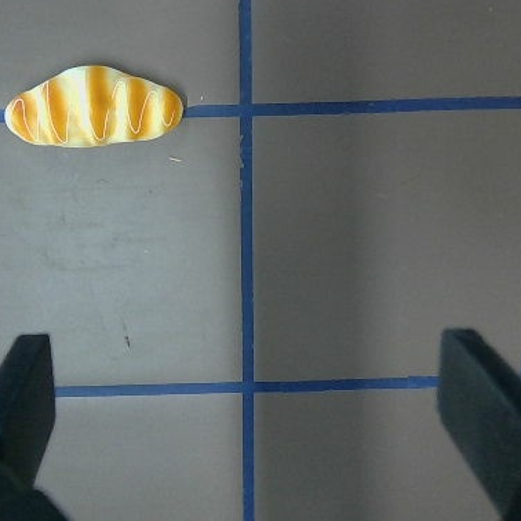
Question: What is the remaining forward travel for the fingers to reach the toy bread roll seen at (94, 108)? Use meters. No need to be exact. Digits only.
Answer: 0.34

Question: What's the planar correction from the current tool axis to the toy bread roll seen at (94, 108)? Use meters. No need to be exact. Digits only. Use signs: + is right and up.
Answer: (-0.10, 0.03)

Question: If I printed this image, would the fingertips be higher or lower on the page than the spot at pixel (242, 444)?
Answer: higher

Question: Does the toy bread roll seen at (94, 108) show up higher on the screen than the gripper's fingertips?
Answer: yes

